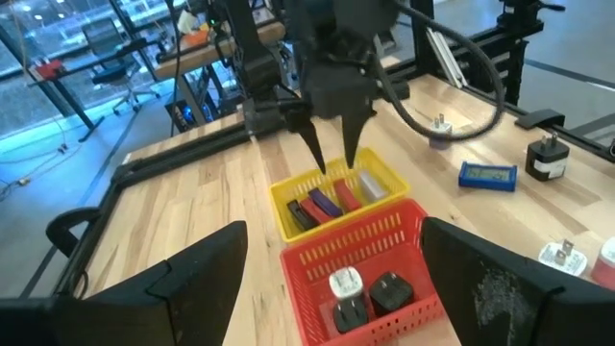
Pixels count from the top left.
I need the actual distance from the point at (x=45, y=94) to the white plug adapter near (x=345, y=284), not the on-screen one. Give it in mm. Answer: about 5565 mm
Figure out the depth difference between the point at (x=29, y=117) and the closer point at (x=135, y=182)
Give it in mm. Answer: about 3671 mm
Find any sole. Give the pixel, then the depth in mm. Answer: no sole visible
